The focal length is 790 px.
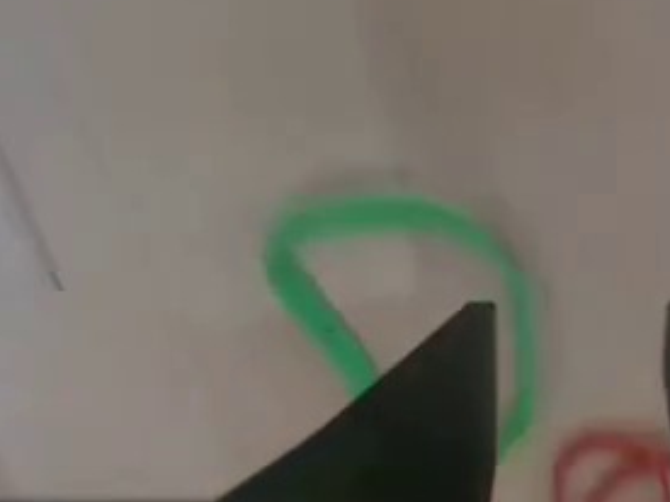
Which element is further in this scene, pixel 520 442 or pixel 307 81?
pixel 520 442

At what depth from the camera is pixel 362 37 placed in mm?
133

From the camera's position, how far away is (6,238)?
15.7 cm

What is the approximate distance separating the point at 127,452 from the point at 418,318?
0.228ft

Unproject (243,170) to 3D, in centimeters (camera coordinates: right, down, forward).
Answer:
(-1.5, -1.4, 14.6)

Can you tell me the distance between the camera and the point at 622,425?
170 mm

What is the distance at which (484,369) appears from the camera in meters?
0.076

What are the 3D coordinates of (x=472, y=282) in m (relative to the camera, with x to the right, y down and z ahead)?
(0.027, 0.006, 0.154)

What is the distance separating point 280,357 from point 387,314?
2.4cm

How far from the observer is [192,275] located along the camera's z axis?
0.518 feet

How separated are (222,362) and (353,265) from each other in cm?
3.5

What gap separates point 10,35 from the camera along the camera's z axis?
13.8 cm

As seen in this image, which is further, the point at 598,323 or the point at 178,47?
the point at 598,323

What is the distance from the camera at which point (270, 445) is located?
0.178m

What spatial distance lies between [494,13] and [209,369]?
91 millimetres

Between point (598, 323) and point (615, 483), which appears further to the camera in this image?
point (615, 483)

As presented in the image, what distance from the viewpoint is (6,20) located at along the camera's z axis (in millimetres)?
137
